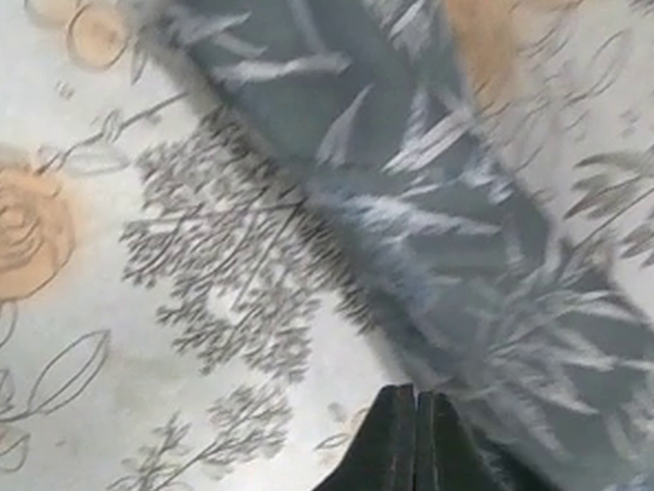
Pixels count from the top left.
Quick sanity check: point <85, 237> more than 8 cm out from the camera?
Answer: yes
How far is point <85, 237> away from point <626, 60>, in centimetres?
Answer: roughly 14.4 cm
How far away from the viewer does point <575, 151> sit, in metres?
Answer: roughly 0.241 m
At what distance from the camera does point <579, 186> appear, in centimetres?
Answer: roughly 24.2 cm
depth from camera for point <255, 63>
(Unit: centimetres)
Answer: roughly 18.1 cm
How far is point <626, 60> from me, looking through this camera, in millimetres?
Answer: roughly 246 mm
